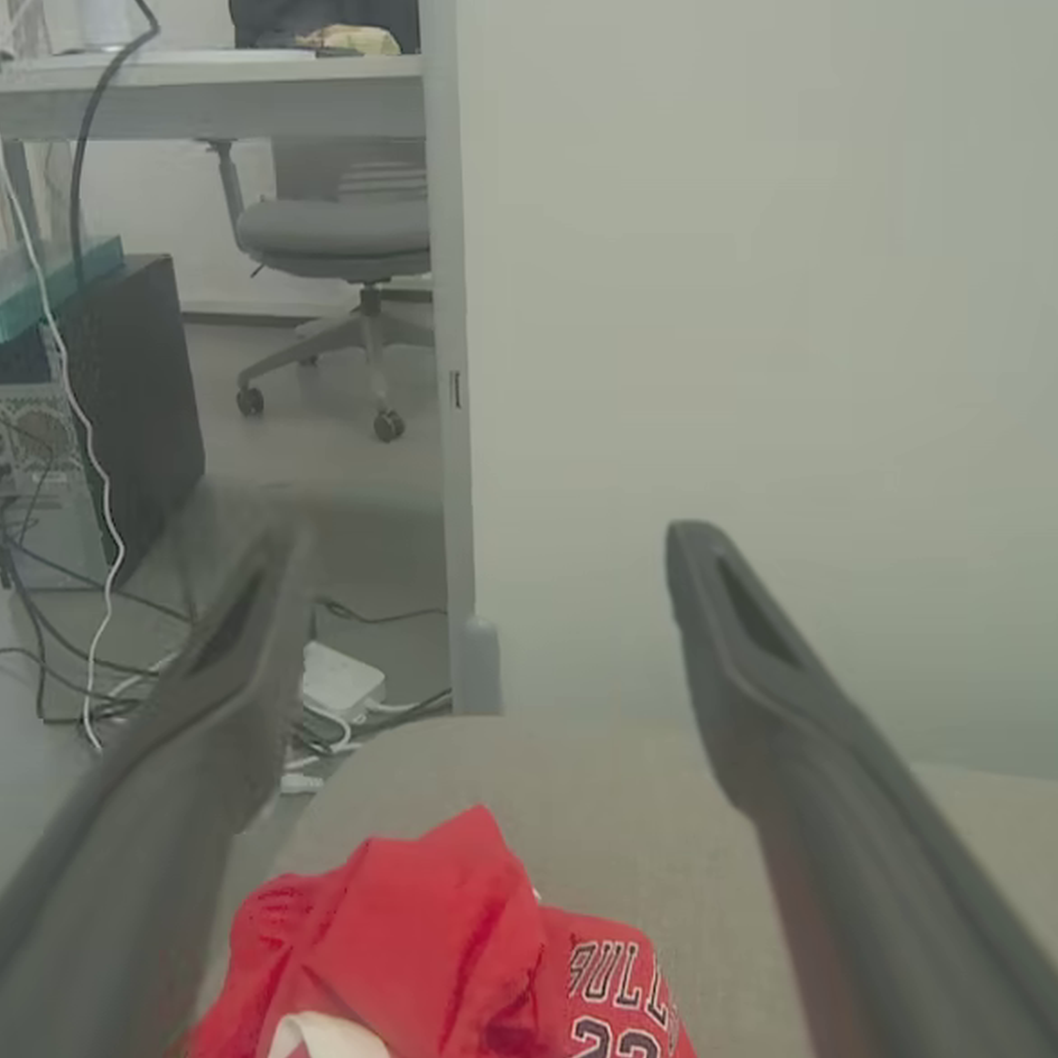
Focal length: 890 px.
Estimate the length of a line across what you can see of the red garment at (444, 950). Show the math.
Physical span ~ 16.8 cm
Endpoints: (232, 950), (650, 950)
Span in pixels = 650 - 232 = 418 px
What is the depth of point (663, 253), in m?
0.723
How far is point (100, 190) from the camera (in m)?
3.044
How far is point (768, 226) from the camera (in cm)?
69.4
